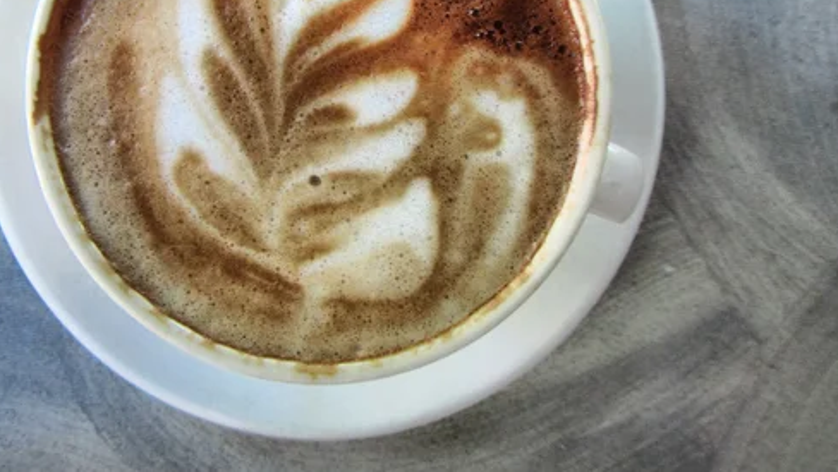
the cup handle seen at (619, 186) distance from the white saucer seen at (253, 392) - 0.092 m
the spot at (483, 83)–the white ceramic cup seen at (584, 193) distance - 0.029 m
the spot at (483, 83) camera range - 0.316 m
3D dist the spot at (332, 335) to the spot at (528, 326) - 0.054 m
